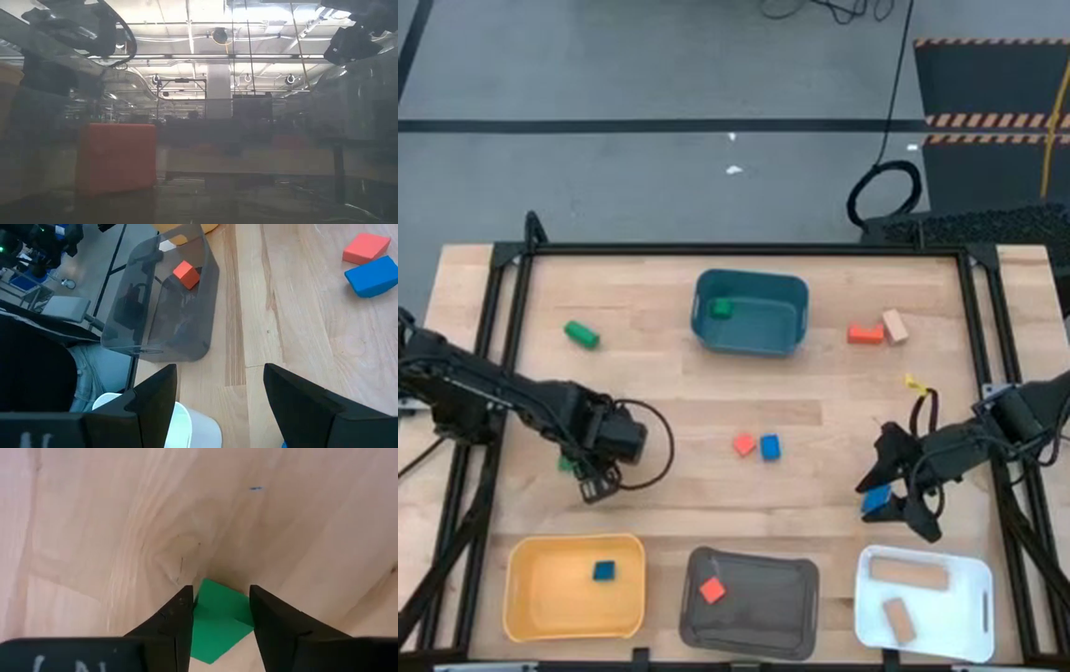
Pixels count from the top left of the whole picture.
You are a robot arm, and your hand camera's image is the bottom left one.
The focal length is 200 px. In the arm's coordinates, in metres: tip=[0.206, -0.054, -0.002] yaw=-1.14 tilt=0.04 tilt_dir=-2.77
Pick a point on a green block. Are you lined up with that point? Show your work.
Green block: at (217, 619)
Spot straight below the gripper: (219, 597)
Error right in the image ≈ -0.003 m
Error up in the image ≈ -0.002 m
Image right, in the arm's axes = (cos(yaw), sin(yaw)) = (cos(-1.14), sin(-1.14)) = (0.418, -0.909)
Image up, in the arm's axes = (-sin(yaw), cos(yaw)) = (0.909, 0.418)
Move = error right × image right + error up × image up = -0.003 × (0.418, -0.909) + (-0.002) × (0.909, 0.418) = (-0.003, 0.002) m
Goal = tip + move = (0.206, -0.054) + (-0.003, 0.002) = (0.203, -0.052) m
Distance to move = √((-0.003)² + 0.002²) = 0.004 m
Lined up (within 0.02 m)? 0.004 < 0.02, so yes
